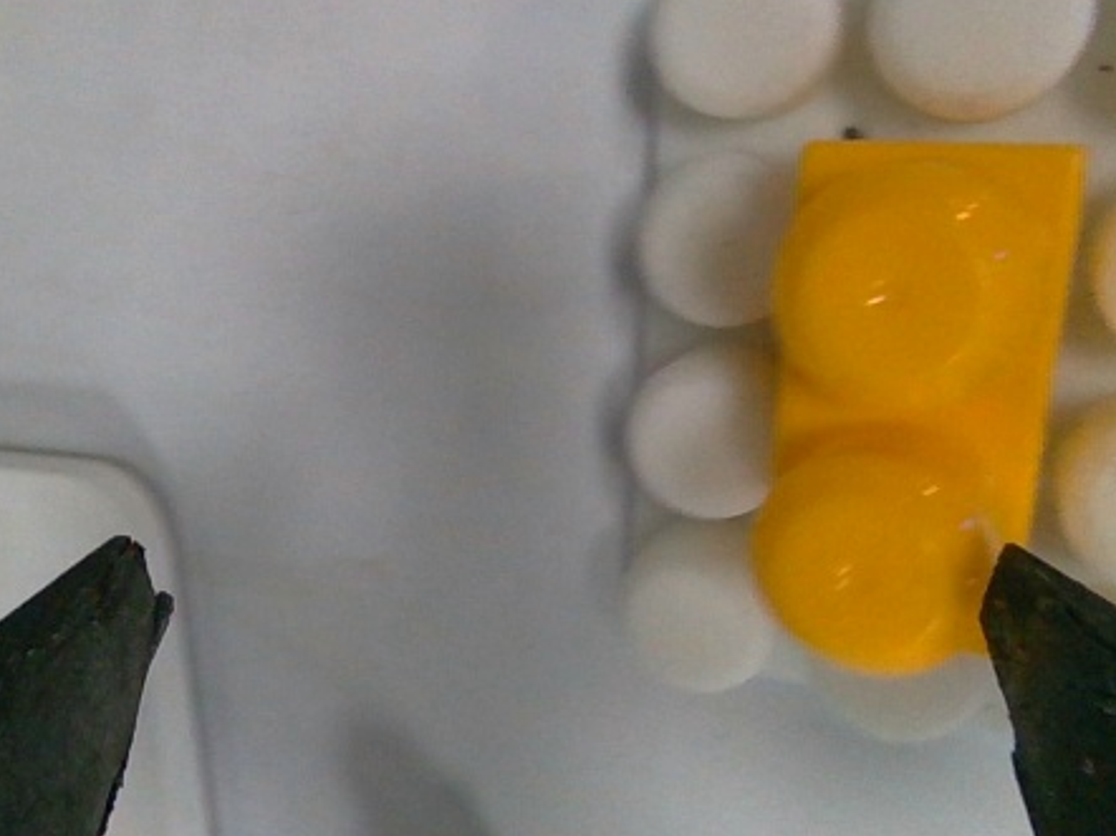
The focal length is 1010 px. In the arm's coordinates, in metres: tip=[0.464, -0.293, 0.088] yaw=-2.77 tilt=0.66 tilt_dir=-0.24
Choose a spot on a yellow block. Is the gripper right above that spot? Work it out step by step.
Yellow block: at (915, 402)
Going straight down, the gripper lands at: (757, 450)
Offset right in the image ≈ 0.026 m
Offset up in the image ≈ 0.015 m
Image right, in the arm's axes = (cos(yaw), sin(yaw)) = (cos(-2.77), sin(-2.77)) = (-0.932, -0.363)
Image up, in the arm's axes = (-sin(yaw), cos(yaw)) = (0.363, -0.932)
Move = offset right × image right + offset up × image up = 0.026 × (-0.932, -0.363) + 0.015 × (0.363, -0.932) = (-0.019, -0.023) m
New position = tip + move = (0.464, -0.293) + (-0.019, -0.023) = (0.445, -0.316) m
Distance to move = √((-0.019)² + (-0.023)²) = 0.030 m
Lined up (within 0.02 m)? 0.030 ≥ 0.02, so no
